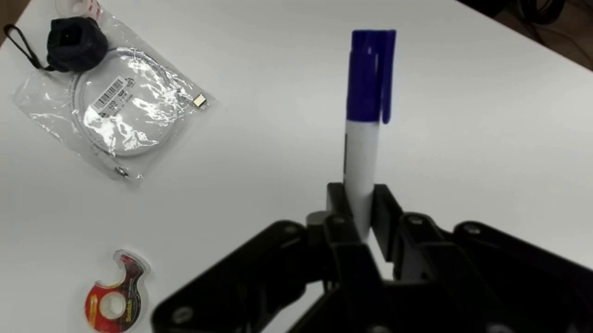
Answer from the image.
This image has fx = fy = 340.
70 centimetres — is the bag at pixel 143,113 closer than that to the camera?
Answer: yes
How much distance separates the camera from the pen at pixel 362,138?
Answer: roughly 14.7 centimetres
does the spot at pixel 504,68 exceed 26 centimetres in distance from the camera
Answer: yes
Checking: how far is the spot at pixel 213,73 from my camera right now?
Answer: roughly 41.7 centimetres
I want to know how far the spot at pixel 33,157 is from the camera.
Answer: roughly 41.0 centimetres
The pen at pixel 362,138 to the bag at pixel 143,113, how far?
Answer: roughly 34.5 centimetres
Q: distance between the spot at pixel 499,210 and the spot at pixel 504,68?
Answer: roughly 17.4 centimetres
